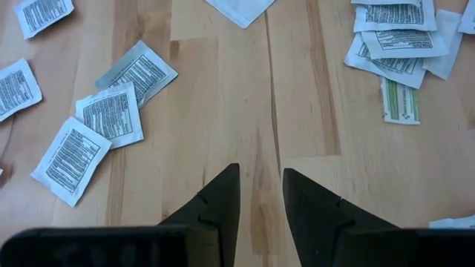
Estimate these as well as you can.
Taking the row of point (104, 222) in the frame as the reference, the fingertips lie above it.
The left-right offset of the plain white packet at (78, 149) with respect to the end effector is 13.9 cm to the left.
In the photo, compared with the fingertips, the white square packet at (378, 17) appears higher.
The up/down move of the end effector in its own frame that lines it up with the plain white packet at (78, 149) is 2.0 cm down.
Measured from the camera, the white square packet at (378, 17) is 18.7 cm away.
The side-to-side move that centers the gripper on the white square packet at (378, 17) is 9.9 cm to the right.
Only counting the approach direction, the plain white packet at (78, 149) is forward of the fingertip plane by 7.8 cm.
